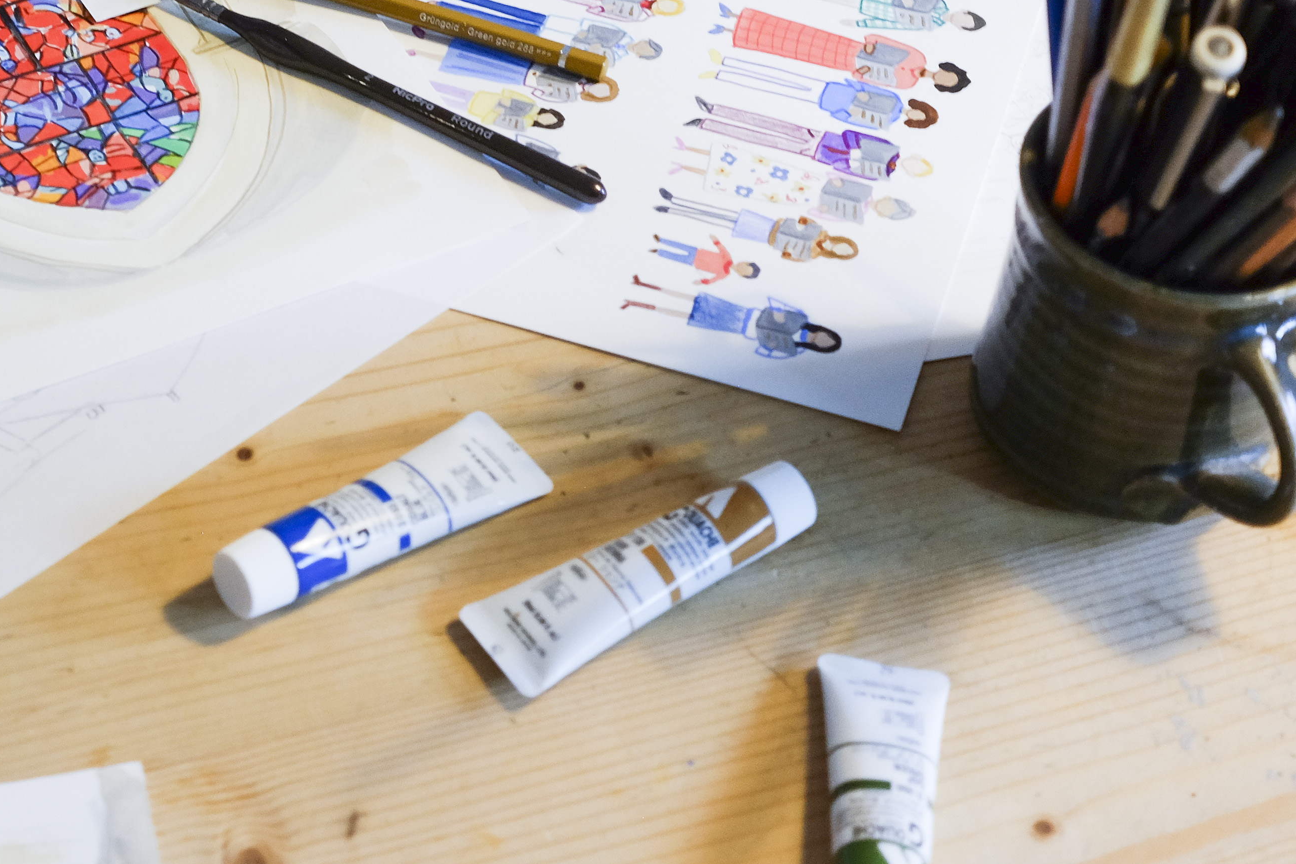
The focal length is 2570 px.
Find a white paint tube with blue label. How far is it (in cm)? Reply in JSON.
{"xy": [380, 518], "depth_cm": 66.4}
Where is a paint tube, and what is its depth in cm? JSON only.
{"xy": [636, 577], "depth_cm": 65.6}
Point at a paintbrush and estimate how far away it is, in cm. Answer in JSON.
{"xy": [380, 90], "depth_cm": 76.7}
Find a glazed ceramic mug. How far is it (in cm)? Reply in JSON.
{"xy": [1154, 383], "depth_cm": 64.1}
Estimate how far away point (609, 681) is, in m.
0.653
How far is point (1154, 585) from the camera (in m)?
0.673
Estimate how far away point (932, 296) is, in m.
0.729
